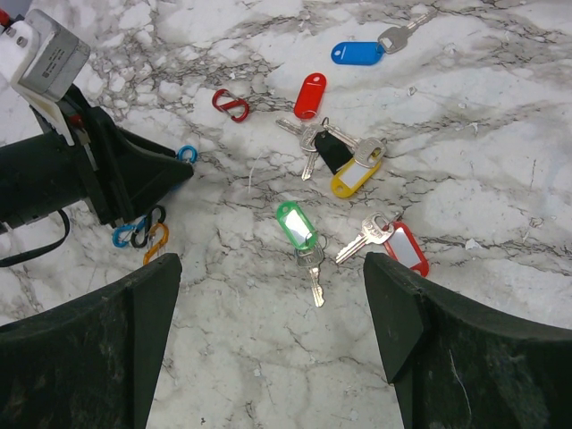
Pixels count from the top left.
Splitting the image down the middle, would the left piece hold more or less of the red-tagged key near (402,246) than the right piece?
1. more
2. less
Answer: 2
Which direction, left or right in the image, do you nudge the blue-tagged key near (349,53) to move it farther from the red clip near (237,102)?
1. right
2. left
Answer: 1
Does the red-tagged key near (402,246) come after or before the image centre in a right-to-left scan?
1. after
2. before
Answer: 2
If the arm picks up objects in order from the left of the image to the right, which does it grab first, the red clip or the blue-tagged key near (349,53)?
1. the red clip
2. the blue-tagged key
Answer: 1
